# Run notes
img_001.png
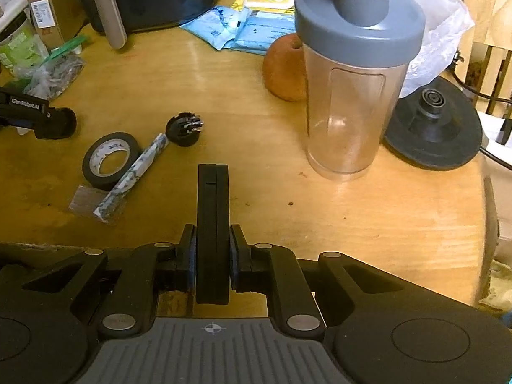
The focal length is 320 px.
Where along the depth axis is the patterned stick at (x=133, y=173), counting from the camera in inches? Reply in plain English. Estimated at 12.8 in.
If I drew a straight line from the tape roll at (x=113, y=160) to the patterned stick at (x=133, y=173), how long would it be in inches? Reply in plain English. They're about 2.3 in apart.
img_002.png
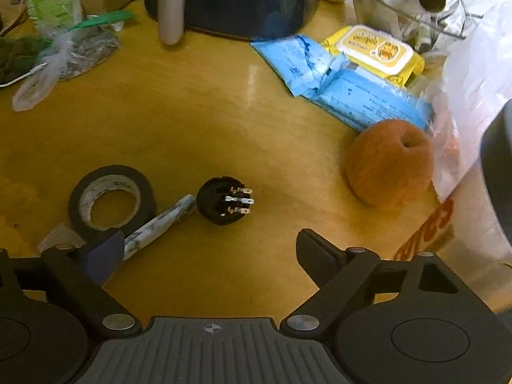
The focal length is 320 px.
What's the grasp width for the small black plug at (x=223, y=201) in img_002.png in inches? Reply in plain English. 1.6 in, roughly.
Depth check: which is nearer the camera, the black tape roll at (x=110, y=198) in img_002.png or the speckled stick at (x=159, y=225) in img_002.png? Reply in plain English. The speckled stick is the nearer one.
